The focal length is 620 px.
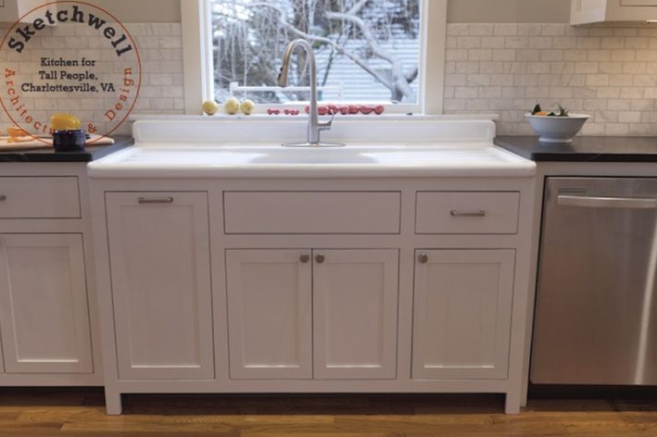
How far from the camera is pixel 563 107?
8.78ft

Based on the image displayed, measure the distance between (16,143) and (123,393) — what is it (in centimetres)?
99

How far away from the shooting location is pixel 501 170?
6.53 ft

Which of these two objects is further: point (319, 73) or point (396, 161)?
point (319, 73)

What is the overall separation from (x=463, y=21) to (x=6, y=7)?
1803 millimetres

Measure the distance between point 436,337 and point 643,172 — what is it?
2.91 feet

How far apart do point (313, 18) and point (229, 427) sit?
5.65 feet

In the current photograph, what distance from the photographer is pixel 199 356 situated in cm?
218

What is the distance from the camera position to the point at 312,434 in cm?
212

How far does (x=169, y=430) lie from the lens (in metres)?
2.14

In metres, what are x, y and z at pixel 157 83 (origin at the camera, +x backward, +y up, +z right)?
(-2.65, 0.58, -0.73)

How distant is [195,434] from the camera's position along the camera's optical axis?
2122 mm

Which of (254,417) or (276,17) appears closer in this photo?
(254,417)

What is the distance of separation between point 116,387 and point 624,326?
181 cm

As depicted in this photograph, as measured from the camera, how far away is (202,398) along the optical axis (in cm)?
235

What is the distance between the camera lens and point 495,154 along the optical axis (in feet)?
7.86

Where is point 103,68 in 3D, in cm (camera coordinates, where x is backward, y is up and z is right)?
(-264, 64, -96)

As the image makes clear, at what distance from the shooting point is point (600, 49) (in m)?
2.63

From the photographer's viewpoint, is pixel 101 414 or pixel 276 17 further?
pixel 276 17

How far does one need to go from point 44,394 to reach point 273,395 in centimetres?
88

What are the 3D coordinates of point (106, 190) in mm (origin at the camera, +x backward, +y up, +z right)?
(-2012, 92, -726)
